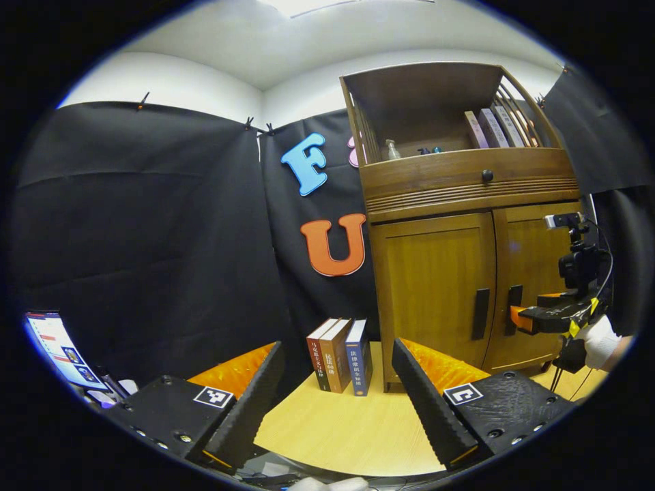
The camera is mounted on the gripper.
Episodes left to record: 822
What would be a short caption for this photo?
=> Robot gripper facing a wooden cabinet
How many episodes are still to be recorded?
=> 822 episodes
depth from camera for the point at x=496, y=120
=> 43.0 cm.
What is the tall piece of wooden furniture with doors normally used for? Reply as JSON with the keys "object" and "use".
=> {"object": "wooden cabinet", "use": "storing things"}
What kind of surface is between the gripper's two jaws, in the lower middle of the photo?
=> A pale wooden surface
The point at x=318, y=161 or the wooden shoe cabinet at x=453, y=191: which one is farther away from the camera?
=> The point at x=318, y=161.
